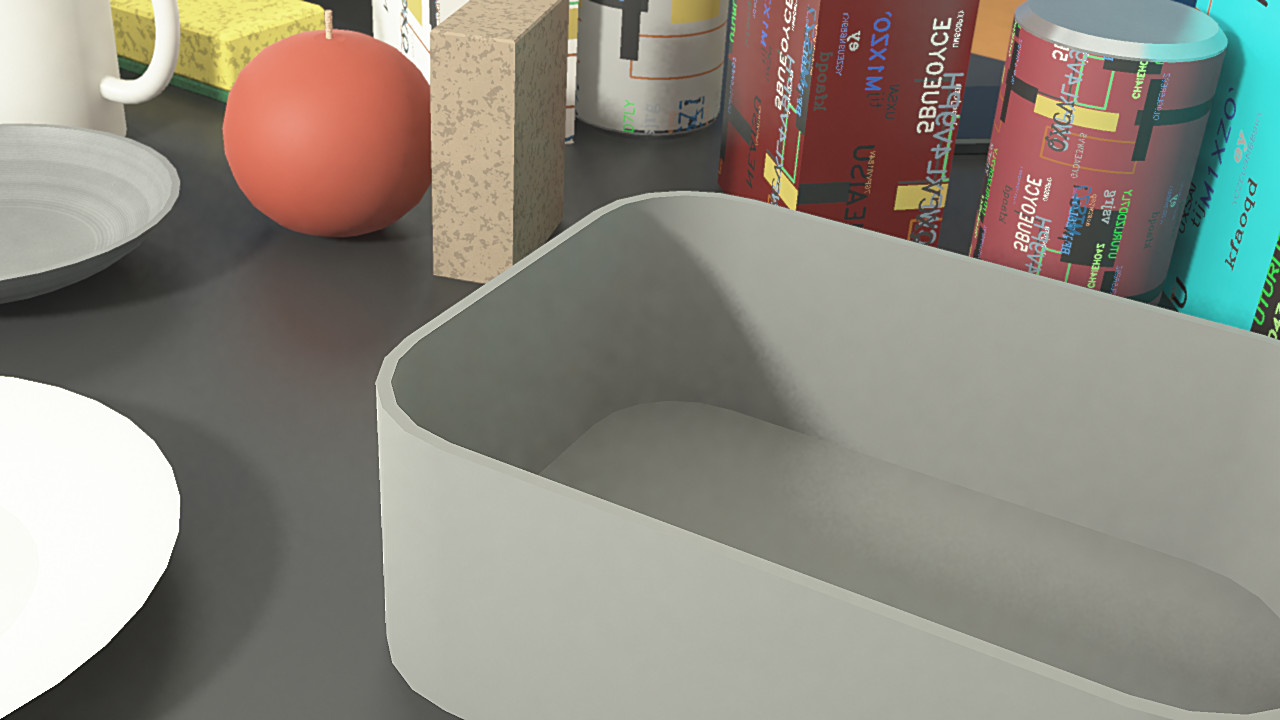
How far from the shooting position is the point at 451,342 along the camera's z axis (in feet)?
1.22

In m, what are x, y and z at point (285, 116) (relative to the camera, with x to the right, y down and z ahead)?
(-0.129, -0.089, 0.530)

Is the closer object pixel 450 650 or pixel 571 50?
pixel 450 650

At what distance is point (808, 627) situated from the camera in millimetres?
288

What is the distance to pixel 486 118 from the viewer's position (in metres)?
0.52

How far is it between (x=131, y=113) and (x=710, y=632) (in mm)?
486

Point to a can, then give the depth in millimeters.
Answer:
(1097, 141), 507 millimeters

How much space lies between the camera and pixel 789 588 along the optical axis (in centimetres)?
28.6

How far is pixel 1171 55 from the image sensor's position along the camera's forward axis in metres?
0.49

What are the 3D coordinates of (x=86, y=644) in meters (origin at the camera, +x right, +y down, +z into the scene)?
(-0.130, 0.067, 0.343)

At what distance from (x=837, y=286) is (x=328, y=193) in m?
0.20

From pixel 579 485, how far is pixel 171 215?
0.25 metres

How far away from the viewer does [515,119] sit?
51.7 centimetres

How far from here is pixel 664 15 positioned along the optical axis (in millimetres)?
654

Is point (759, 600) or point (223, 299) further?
point (223, 299)

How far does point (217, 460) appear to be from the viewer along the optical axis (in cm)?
44.3

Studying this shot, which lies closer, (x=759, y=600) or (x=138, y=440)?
(x=759, y=600)

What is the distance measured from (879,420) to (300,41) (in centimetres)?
26.3
